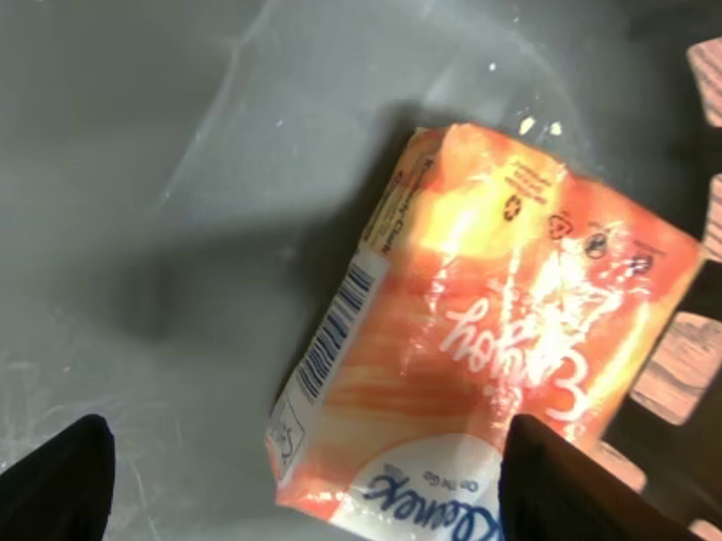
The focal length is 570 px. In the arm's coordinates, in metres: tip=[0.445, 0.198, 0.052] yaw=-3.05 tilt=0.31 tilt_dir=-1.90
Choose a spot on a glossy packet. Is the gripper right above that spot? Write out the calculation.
Glossy packet: at (517, 279)
Spot straight below the gripper: (291, 438)
Offset right in the image ~ 0.036 m
Offset up in the image ~ 0.029 m
Image right, in the arm's axes = (cos(yaw), sin(yaw)) = (cos(-3.05), sin(-3.05)) = (-0.996, -0.091)
Image up, in the arm's axes = (-sin(yaw), cos(yaw)) = (0.091, -0.996)
Move = offset right * image right + offset up * image up = 0.036 * (-0.996, -0.091) + 0.029 * (0.091, -0.996) = (-0.033, -0.032) m
New position = tip + move = (0.445, 0.198) + (-0.033, -0.032) = (0.412, 0.166) m
Distance to move = sqrt((-0.033)**2 + (-0.032)**2) = 0.046 m
Lined up (within 0.02 m)? 0.046 >= 0.02, so no
